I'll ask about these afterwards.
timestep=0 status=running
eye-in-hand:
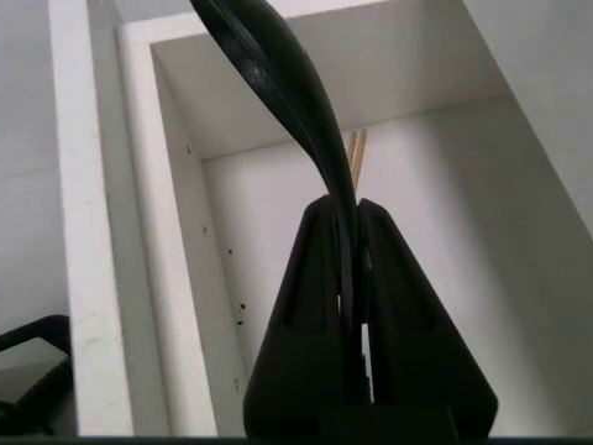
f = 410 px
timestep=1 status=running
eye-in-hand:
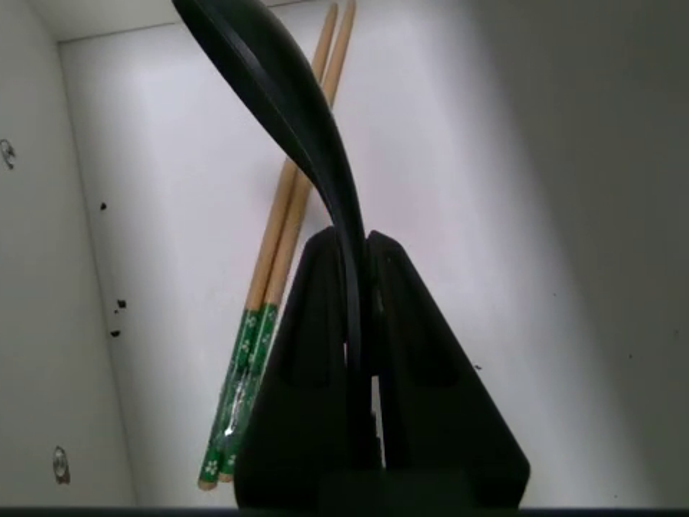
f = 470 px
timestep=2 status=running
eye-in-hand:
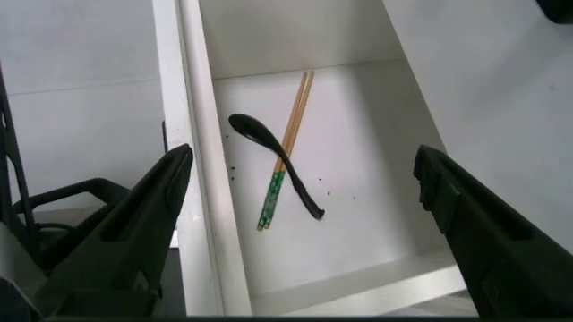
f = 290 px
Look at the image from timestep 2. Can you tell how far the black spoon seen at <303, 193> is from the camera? I'd estimate 35.8 centimetres.
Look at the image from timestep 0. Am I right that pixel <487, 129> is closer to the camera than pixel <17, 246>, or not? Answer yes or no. Yes.
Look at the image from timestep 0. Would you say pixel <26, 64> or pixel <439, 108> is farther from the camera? Pixel <26, 64>, I'd say.
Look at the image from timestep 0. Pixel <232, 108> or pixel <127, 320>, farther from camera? That would be pixel <232, 108>.
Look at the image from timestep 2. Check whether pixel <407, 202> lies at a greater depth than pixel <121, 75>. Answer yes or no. No.
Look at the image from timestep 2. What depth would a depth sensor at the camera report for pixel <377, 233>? It's roughly 34.9 centimetres from the lens.
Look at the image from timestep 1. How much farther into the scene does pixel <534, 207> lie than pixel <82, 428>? That's about 6.4 centimetres.
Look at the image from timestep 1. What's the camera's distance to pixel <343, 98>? Close to 22.5 centimetres.
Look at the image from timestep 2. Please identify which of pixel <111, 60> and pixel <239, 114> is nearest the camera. Pixel <239, 114> is nearer.
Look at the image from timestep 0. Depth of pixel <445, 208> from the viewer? Roughly 31.8 centimetres from the viewpoint.
